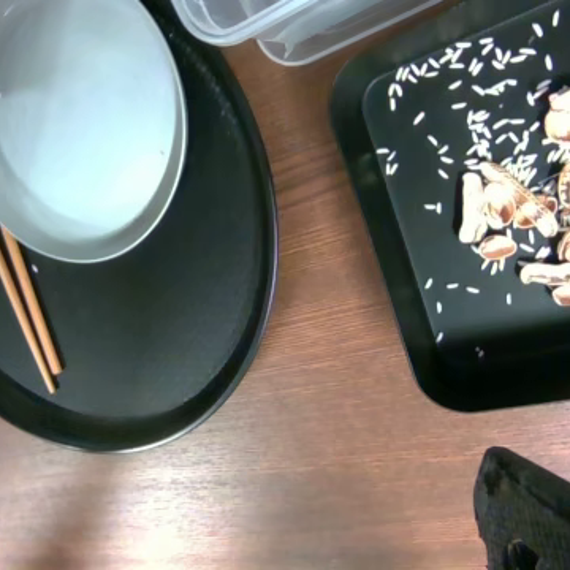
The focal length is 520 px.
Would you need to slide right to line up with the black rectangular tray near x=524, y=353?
yes

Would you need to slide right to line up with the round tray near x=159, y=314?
no

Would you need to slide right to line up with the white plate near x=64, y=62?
no

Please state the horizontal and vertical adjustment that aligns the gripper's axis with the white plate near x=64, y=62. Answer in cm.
11.2 centimeters left, 6.4 centimeters up

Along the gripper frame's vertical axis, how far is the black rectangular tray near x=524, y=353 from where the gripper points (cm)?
7.9 centimeters down

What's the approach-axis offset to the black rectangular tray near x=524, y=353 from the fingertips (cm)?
16.7 centimeters

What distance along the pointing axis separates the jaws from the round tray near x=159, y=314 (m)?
0.253 meters

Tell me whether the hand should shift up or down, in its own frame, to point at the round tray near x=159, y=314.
down

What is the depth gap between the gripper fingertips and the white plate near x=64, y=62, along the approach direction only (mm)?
295 millimeters

